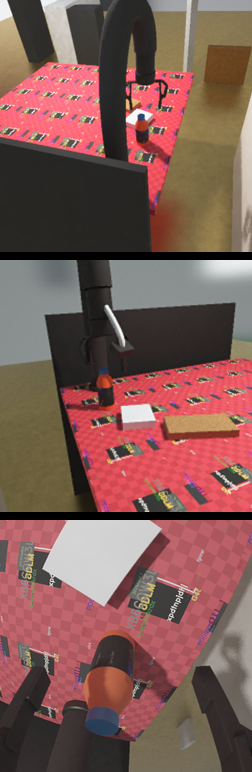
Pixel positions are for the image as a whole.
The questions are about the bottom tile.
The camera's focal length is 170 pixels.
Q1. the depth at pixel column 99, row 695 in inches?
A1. 5.7 in

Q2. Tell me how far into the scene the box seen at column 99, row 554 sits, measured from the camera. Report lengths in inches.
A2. 6.2 in

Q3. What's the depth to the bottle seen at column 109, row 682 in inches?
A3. 6.0 in

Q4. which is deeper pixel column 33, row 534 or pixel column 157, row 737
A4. Pixel column 157, row 737

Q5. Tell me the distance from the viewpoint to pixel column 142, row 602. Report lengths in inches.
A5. 8.2 in

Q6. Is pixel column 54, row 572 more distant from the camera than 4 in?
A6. Yes

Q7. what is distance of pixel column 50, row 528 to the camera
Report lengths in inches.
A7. 6.3 in

